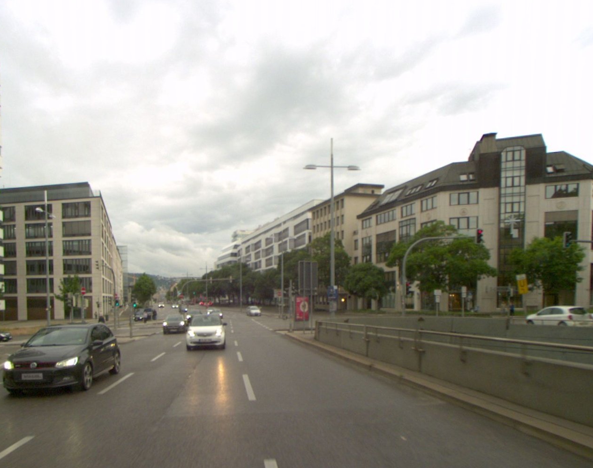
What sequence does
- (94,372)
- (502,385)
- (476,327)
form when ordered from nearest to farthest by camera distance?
1. (502,385)
2. (94,372)
3. (476,327)

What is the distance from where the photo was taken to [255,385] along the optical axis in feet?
30.1

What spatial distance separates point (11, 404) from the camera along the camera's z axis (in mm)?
7215

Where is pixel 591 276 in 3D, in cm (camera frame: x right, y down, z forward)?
(3831, 632, 6217)

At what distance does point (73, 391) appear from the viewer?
764 cm

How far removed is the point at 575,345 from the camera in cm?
1680

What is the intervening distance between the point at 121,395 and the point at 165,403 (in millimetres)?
1519

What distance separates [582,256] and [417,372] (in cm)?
5486

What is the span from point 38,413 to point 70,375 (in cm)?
108

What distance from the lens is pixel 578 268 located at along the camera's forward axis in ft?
181

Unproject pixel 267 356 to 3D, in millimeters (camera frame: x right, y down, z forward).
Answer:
(-1116, 4515, 15252)

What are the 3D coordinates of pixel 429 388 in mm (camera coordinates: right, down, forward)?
(2442, 2908, 8003)

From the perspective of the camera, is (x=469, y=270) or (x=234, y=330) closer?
(x=234, y=330)

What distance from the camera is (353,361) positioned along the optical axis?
483 inches

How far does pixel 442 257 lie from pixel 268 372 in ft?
163

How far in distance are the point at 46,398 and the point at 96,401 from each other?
1.07 metres

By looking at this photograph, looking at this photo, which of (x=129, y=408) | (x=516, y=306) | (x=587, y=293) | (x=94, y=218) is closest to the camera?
(x=129, y=408)

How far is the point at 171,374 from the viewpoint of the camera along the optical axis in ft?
36.3

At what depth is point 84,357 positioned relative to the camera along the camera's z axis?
8149mm

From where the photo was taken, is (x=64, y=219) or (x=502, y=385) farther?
(x=64, y=219)

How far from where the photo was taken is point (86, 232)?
247 feet

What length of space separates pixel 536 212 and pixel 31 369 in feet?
225

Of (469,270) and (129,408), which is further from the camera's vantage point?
(469,270)
